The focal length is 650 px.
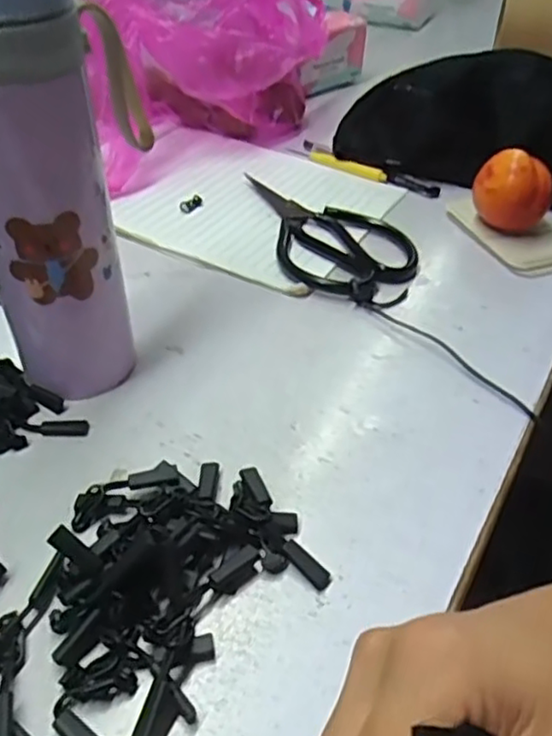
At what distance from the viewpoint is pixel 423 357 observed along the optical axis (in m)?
0.40

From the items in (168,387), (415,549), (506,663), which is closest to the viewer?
(506,663)

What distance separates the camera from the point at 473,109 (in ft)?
1.82

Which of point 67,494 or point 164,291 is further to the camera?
point 164,291

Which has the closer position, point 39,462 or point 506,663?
point 506,663

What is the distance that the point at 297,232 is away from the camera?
490mm

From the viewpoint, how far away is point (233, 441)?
35.1 cm

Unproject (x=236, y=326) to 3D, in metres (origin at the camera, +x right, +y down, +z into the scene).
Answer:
(-0.025, -0.027, 0.423)

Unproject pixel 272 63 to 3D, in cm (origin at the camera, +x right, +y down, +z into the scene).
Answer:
(-0.3, -26.7, 56.3)

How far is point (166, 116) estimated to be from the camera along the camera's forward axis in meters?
0.63

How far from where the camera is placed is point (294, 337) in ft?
1.36

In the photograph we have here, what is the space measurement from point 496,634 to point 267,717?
0.11 m

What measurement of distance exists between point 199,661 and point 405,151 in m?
0.45

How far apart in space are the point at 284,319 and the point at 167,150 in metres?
0.27

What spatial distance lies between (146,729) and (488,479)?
0.633 ft

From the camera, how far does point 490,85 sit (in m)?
0.55

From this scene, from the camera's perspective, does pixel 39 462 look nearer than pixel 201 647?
No

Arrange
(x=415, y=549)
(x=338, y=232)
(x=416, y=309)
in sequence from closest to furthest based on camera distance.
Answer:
1. (x=415, y=549)
2. (x=416, y=309)
3. (x=338, y=232)

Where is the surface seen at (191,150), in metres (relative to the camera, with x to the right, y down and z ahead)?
(-0.079, -0.206, 0.612)

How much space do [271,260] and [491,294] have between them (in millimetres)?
156

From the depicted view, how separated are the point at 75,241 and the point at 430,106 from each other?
1.231ft

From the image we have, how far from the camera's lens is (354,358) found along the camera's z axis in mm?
400

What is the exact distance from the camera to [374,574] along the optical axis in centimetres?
29.3
